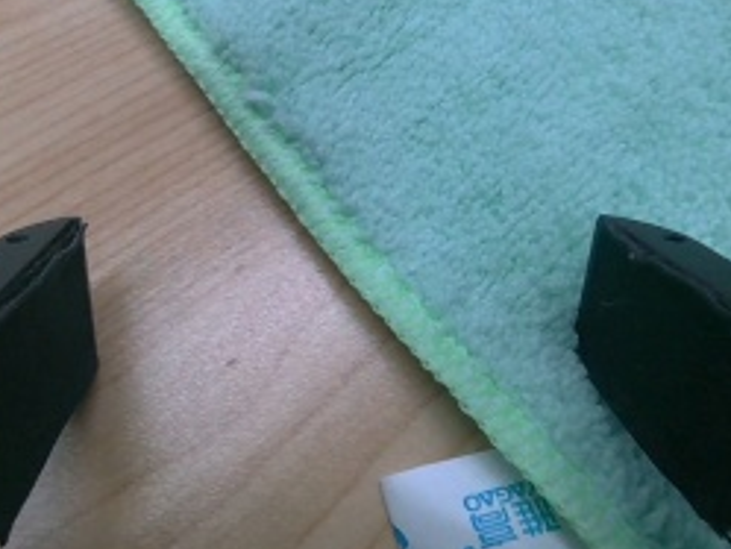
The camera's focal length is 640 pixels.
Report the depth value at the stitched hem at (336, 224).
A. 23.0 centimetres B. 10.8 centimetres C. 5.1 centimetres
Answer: B.
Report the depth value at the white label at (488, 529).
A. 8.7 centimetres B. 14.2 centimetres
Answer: A.
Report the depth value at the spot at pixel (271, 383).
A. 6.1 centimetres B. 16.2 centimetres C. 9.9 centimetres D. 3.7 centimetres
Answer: C.
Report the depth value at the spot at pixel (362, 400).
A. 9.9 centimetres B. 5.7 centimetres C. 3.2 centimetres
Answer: A.
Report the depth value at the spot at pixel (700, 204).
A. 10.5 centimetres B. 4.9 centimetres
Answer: A.
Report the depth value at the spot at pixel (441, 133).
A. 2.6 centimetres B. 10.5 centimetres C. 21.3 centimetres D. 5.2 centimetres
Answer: B.
